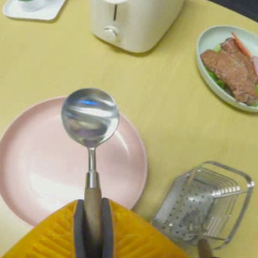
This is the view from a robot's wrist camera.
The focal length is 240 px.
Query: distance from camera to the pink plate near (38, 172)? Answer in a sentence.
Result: The pink plate near (38, 172) sits about 0.318 m away.
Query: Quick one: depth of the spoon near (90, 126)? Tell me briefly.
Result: Around 0.160 m.
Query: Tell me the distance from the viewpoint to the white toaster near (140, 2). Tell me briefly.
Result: Close to 0.299 m.
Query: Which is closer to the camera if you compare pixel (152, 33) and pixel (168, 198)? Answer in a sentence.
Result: Pixel (168, 198) is closest.
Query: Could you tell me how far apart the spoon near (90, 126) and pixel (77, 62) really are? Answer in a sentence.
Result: That's roughly 0.286 m.
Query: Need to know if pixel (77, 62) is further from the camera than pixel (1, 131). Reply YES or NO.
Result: YES
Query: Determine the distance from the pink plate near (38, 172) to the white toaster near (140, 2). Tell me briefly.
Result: Looks like 0.307 m.
